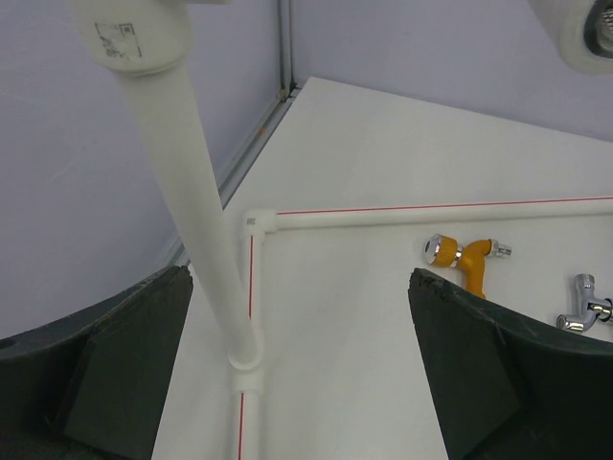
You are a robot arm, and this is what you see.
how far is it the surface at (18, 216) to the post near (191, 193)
~0.232 metres
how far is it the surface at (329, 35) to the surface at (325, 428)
~0.602 metres
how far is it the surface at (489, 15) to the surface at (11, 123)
~0.599 metres
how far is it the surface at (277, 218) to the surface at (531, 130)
~0.462 metres
